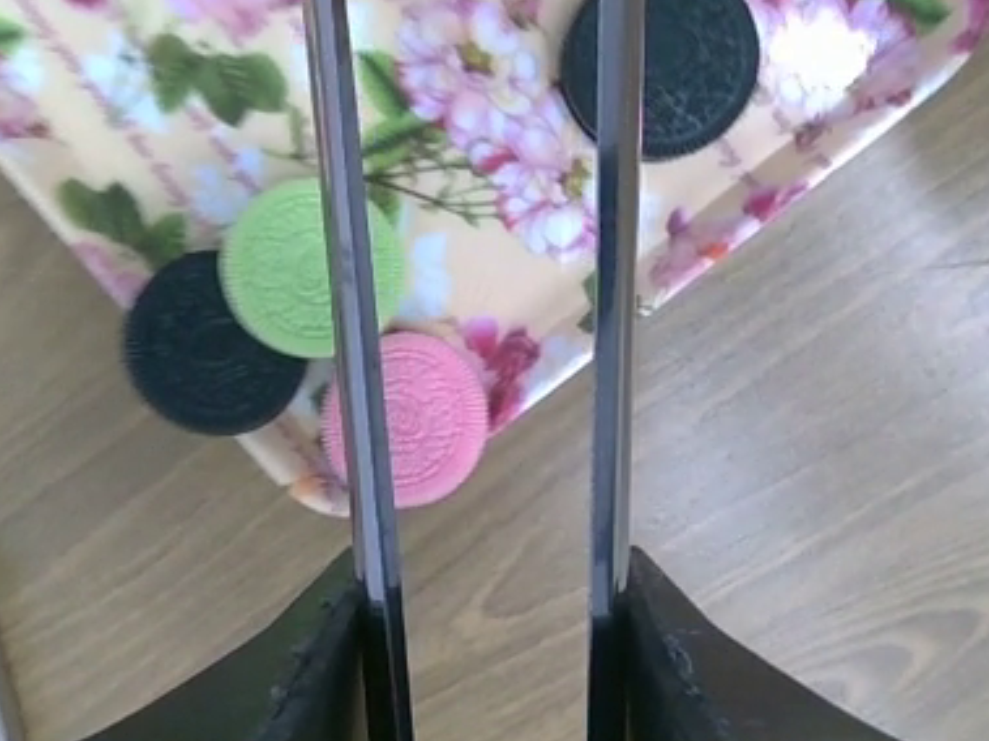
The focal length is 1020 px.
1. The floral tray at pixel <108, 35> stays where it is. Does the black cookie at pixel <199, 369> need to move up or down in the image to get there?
Up.
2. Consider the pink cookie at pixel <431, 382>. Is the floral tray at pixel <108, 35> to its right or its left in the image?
Left.
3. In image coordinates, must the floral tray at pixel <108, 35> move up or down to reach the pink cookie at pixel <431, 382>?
Down.
